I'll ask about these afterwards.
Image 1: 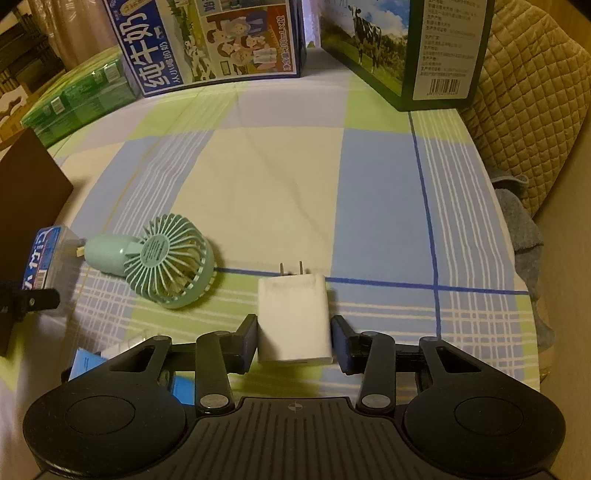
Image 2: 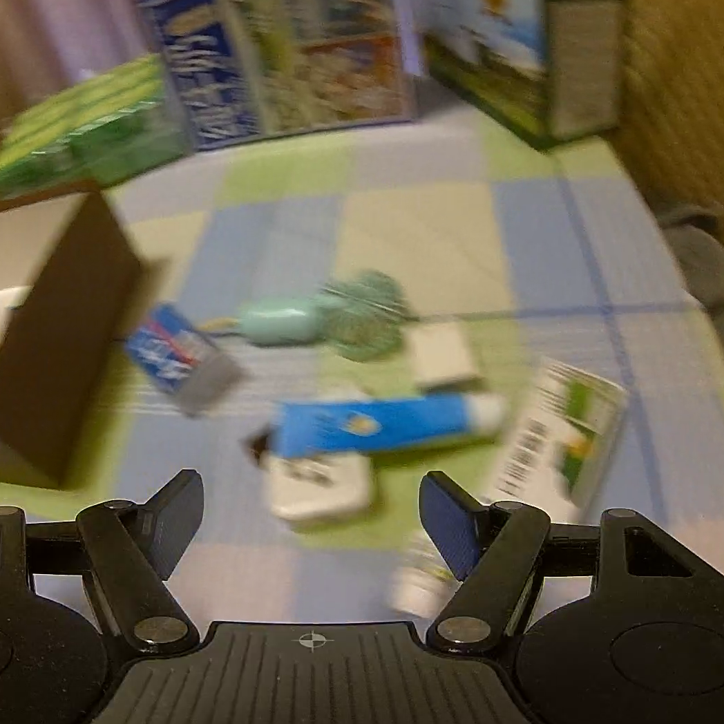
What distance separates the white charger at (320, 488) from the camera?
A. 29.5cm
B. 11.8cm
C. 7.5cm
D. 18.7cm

A

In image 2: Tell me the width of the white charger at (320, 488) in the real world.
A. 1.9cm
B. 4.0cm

B

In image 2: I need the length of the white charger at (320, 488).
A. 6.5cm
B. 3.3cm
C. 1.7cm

A

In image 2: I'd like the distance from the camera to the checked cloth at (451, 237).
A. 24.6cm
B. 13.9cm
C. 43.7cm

C

